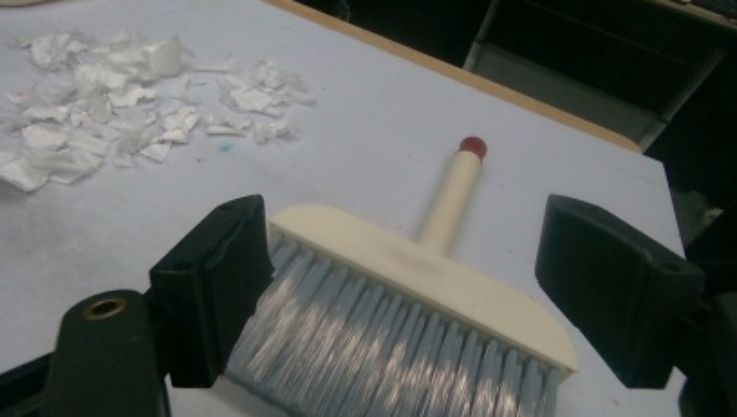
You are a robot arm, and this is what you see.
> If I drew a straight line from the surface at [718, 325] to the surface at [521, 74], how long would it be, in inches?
67.6 in
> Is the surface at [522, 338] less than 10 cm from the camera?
No
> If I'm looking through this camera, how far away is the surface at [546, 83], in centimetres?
156.0 cm
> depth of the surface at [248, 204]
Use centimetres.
9.2 cm
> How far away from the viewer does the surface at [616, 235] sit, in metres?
0.077 m
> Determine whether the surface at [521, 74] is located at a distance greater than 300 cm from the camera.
No
